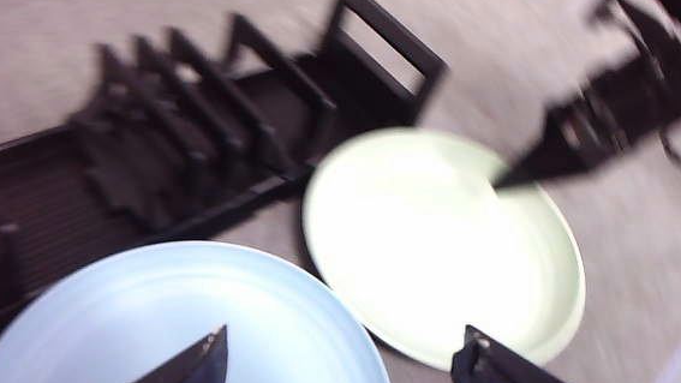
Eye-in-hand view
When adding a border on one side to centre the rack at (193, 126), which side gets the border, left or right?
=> left
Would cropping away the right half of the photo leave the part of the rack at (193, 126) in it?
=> yes
